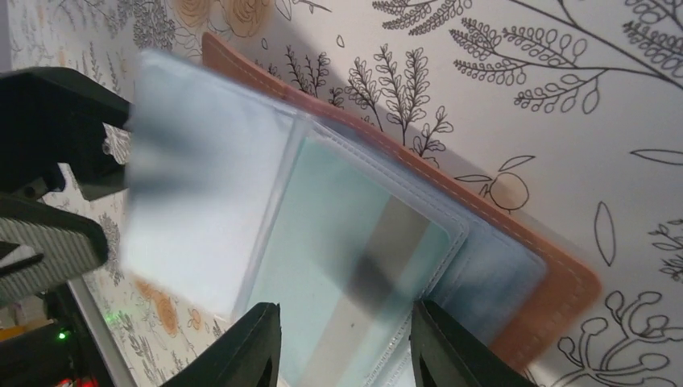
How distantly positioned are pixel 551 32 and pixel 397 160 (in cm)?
4.6

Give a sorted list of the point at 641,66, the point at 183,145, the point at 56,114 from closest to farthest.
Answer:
1. the point at 641,66
2. the point at 183,145
3. the point at 56,114

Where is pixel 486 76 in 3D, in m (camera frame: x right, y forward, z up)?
(0.035, 0.085, 0.030)

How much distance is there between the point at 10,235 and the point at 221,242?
0.189 ft

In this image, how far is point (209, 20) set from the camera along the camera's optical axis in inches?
5.94

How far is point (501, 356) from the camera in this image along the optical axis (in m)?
0.090

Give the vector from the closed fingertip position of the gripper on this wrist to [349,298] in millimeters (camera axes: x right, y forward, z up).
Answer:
(0, 8, 3)

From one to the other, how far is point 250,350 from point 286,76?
94mm

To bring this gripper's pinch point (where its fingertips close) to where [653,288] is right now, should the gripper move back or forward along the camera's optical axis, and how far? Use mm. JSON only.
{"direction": "back", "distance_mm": 24}

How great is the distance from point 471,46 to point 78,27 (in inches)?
11.52

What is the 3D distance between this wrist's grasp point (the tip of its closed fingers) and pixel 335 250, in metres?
0.020

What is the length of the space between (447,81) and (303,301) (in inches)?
3.16

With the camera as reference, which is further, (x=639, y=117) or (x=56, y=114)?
(x=56, y=114)

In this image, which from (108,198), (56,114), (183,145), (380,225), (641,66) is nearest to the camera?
(641,66)

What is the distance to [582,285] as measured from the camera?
0.258ft

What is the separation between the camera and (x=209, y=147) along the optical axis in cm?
11.5

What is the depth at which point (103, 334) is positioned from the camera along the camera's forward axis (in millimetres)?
337

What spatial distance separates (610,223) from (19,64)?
0.531 metres

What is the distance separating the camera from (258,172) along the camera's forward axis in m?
0.112

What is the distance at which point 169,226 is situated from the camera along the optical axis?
13.0 centimetres

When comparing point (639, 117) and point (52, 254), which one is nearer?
point (639, 117)

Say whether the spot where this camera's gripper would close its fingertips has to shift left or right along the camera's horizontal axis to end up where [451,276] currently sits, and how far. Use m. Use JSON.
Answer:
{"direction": "right", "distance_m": 0.026}

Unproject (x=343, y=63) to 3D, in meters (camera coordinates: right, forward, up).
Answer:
(0.000, 0.111, 0.043)

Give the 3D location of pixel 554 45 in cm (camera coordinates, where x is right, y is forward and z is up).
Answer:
(4.6, 7.5, 3.3)

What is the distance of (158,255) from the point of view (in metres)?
0.136

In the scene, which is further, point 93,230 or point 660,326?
point 93,230

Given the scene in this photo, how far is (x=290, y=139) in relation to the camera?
10.5 cm
